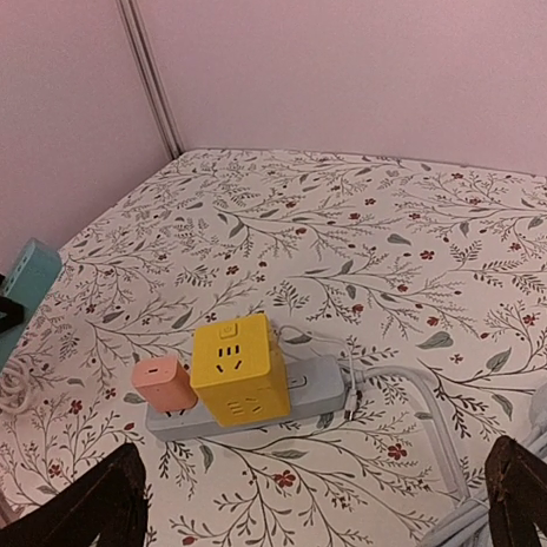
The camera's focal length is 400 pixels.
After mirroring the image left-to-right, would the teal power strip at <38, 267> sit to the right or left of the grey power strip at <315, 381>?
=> right
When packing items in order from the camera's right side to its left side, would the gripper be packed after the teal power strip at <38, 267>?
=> no
